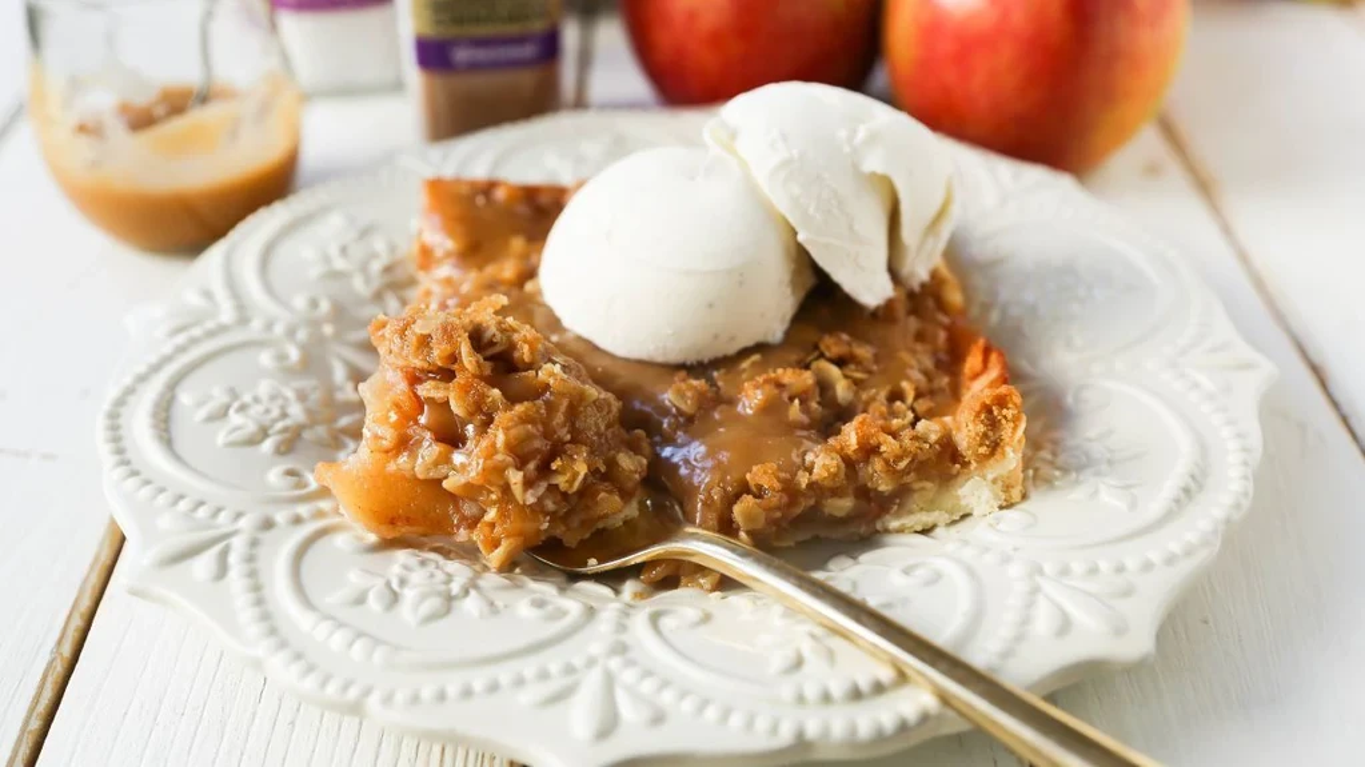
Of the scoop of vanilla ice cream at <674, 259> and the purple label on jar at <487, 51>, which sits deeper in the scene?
the purple label on jar
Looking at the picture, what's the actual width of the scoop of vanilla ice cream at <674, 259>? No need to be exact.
2 inches wide.
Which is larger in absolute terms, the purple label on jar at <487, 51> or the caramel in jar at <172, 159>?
The caramel in jar is bigger.
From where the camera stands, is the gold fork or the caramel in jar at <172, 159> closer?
I'd say the gold fork.
